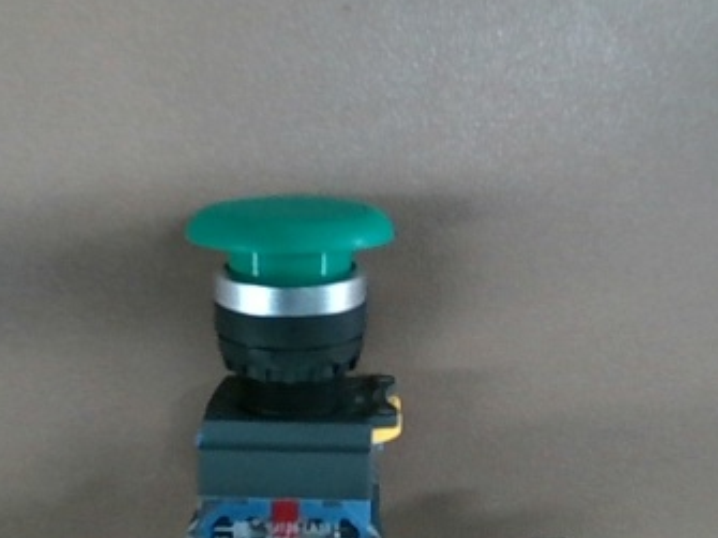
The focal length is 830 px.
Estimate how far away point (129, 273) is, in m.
0.178
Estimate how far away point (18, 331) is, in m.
0.180
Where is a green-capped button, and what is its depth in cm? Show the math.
Location: (279, 241)
Edge pixels: (191, 241), (389, 241)
Apparent span = 389 - 191 = 198 px
True span ≈ 3.7 cm
Distance = focal length × true span / apparent span = 830 × 3.7 / 198 = 15.5 cm
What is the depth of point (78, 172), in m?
0.175
